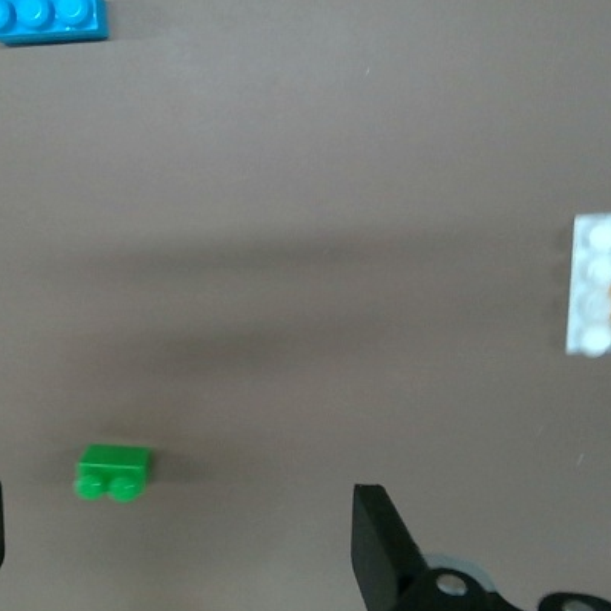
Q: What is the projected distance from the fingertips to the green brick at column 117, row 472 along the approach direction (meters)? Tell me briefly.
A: 0.390 m from the fingertips.
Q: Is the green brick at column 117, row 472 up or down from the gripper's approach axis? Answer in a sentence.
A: You'd move down.
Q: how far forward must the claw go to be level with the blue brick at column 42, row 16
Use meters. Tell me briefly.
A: Approx. 0.319 m.
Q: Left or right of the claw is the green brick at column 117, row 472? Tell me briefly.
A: Left, I think.
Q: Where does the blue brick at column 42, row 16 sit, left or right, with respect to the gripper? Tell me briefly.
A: Easy: left.
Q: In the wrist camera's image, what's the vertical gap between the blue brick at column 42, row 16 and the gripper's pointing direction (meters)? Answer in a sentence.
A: Jog 0.236 m up.
